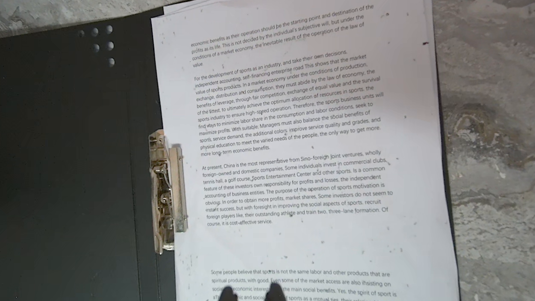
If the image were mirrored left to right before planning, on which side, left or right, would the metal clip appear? right
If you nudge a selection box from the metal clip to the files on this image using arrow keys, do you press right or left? right
